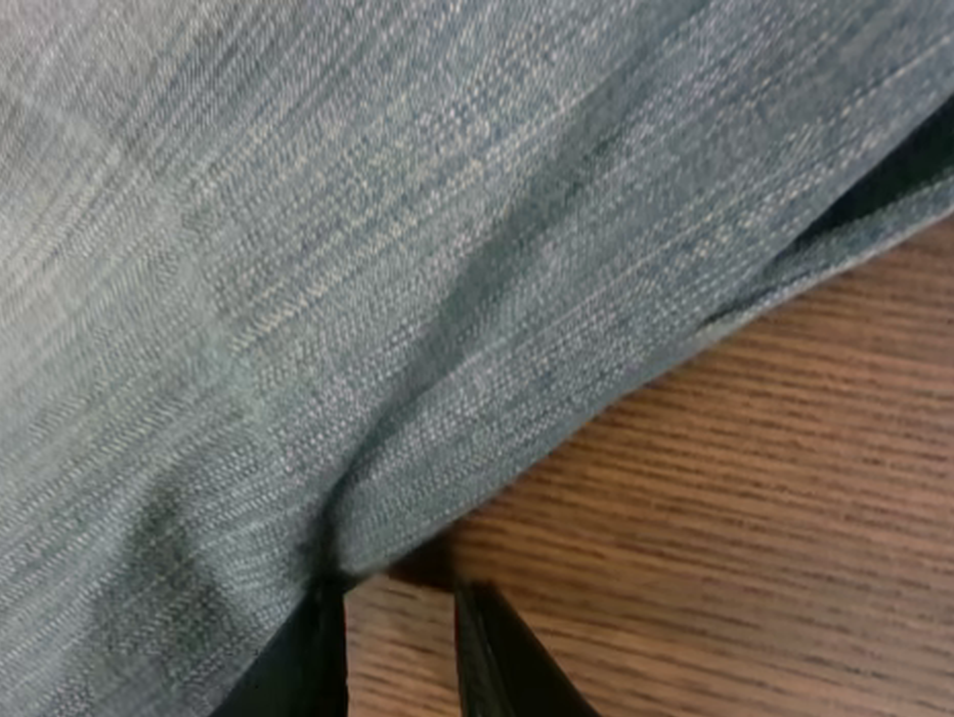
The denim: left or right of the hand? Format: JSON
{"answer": "left"}
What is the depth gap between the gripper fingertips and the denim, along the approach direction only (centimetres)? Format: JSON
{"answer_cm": 3}
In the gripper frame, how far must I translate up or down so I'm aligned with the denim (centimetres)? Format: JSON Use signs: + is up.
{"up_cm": 4}
